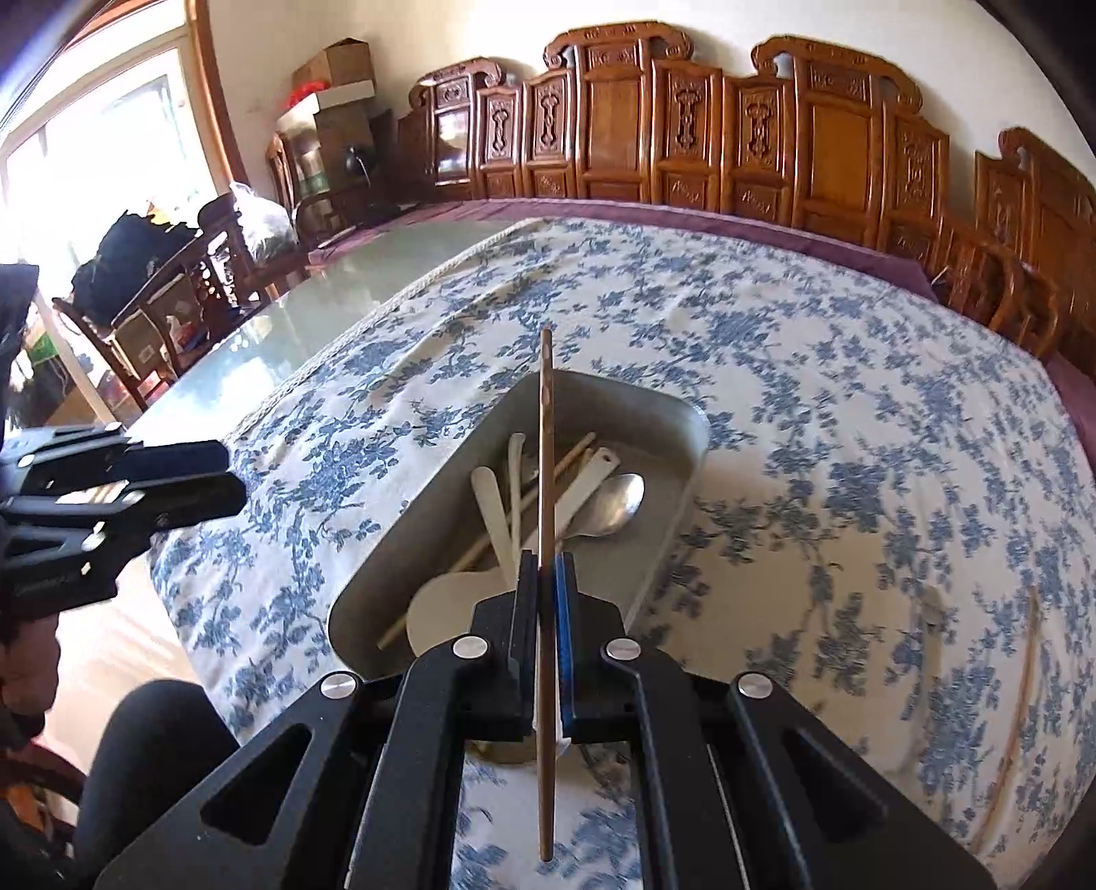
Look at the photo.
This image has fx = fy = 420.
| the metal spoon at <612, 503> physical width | 25 mm |
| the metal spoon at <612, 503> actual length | 45 mm |
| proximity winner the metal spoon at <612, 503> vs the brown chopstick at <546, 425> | the brown chopstick |
